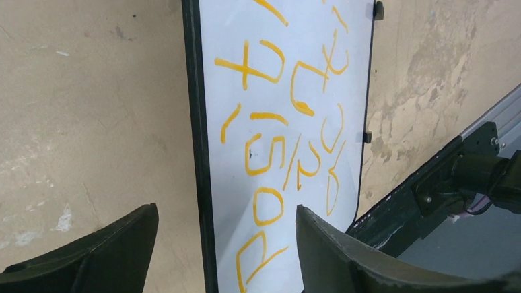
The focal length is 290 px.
TCP lateral offset to the whiteboard at pixel (307, 34) ... 5.4 centimeters to the right
TCP to the whiteboard at pixel (307, 34) along tool axis ... 11.7 centimeters
